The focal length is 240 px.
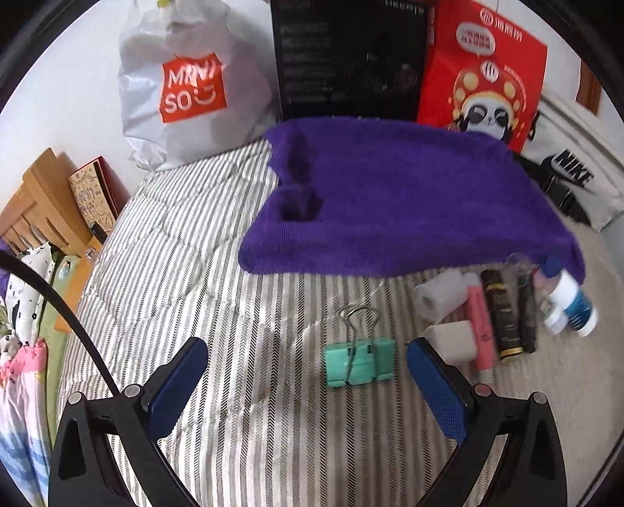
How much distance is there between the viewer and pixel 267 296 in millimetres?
172

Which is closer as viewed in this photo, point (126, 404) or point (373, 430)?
point (126, 404)

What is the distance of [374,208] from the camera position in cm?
21.0

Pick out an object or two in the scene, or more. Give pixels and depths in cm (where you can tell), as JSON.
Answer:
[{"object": "black box", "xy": [351, 58]}, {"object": "pink tube", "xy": [481, 327], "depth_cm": 13.3}, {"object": "green binder clip", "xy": [359, 362], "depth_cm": 12.9}, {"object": "purple towel", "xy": [390, 199], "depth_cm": 21.8}, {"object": "black tube", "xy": [526, 312]}, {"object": "white-and-blue bottle", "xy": [577, 304]}]

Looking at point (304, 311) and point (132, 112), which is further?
point (132, 112)

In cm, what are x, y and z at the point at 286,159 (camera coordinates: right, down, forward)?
(-2.1, -10.5, 21.0)

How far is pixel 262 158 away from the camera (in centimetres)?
28.7

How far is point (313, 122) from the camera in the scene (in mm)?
267

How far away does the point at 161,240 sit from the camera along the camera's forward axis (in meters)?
0.215

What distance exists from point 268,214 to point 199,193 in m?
0.144

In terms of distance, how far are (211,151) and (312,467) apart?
14.34 inches

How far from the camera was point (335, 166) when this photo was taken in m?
0.252

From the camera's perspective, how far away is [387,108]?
0.923ft

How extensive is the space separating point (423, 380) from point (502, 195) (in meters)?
0.286

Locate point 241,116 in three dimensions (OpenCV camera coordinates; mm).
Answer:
(-87, -204, 260)

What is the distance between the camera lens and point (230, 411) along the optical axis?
0.414 feet

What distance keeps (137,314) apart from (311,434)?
0.556 ft

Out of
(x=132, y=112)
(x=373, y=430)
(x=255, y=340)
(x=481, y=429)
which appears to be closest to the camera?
(x=481, y=429)
